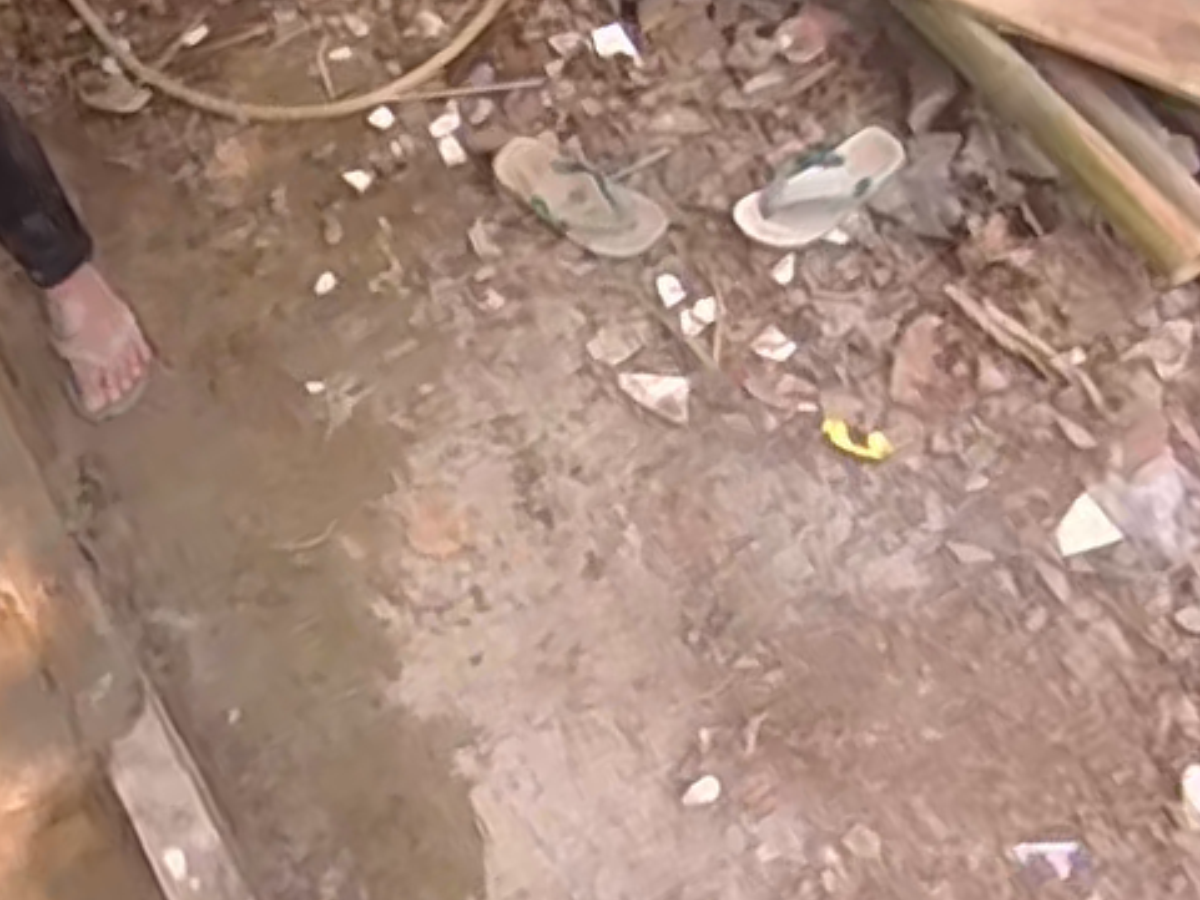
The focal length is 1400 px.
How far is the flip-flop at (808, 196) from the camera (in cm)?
187.2
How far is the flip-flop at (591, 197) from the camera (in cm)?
190.5
